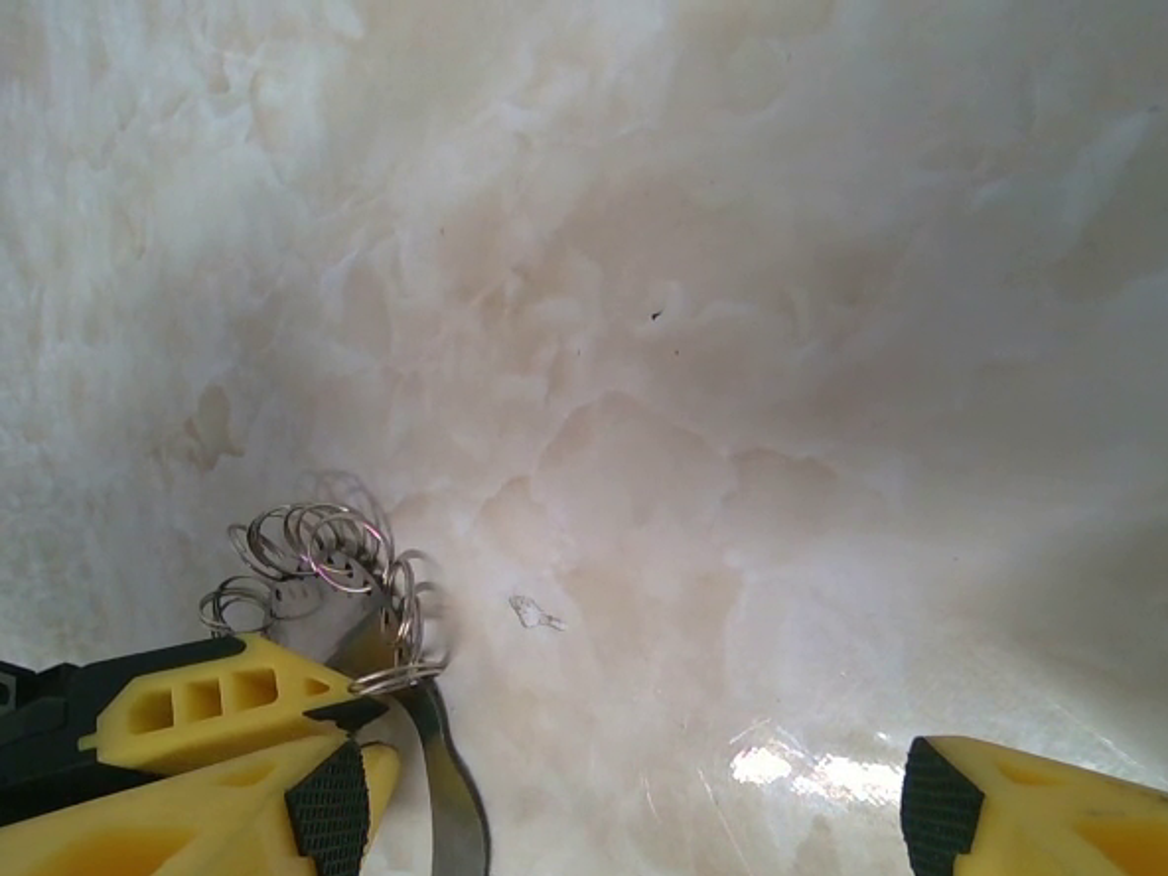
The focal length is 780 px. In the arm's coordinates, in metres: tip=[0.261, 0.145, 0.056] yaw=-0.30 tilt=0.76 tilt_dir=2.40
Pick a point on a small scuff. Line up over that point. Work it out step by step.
Small scuff: pixel (533, 616)
Where the gripper would land: (820, 660)
Gap right in the picture ≈ -0.068 m
Gap up in the picture ≈ -0.006 m (measured in the arm's xy plane; from this camera angle, the point appears above the landing spot)
Picture right, in the arm's axes = (cos(yaw), sin(yaw)) = (cos(-0.30), sin(-0.30)) = (0.955, -0.296)
Picture up, in the arm's axes = (-sin(yaw), cos(yaw)) = (0.296, 0.955)
Move = gap right × picture right + gap up × picture up = -0.068 × (0.955, -0.296) + (-0.006) × (0.296, 0.955) = (-0.067, 0.014) m
New position = tip + move = (0.261, 0.145) + (-0.067, 0.014) = (0.194, 0.159) m
Distance to move = √((-0.067)² + 0.014²) = 0.068 m
Already lined up (within 0.02 m)? 0.068 ≥ 0.02, so no
